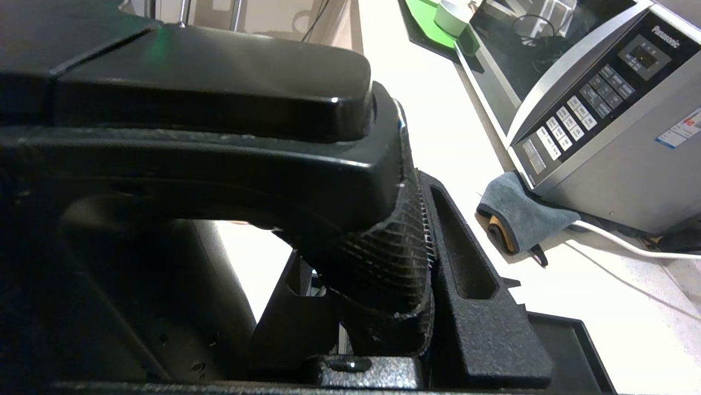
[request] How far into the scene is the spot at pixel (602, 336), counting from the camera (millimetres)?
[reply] 469 millimetres, roughly.
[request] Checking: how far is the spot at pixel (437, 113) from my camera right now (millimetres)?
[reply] Roughly 666 millimetres.
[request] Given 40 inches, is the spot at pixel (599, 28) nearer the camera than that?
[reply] yes
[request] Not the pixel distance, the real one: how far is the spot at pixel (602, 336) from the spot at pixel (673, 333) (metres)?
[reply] 0.173 metres or so.
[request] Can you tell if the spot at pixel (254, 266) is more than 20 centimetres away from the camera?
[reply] yes
